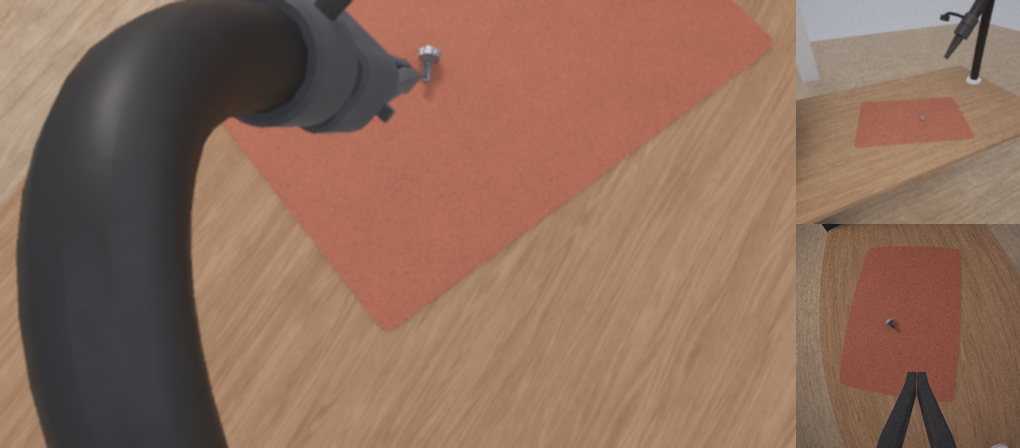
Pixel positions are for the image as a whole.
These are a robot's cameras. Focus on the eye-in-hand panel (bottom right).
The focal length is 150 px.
The nearer to the camera, of pixel <892, 243> and the bolt at <890, 323>, is the bolt at <890, 323>.
The distance from the camera to pixel <831, 363> comes out to 46.7cm.
The depth of pixel <813, 353> is 122.9cm.
The real-world distance between pixel <920, 354> and the bolt at <890, 323> is approximately 12.4cm.
The depth at pixel <920, 354> is 42.7cm.
The real-world distance between pixel <813, 353> and pixel <997, 227> is approximately 240.8cm.
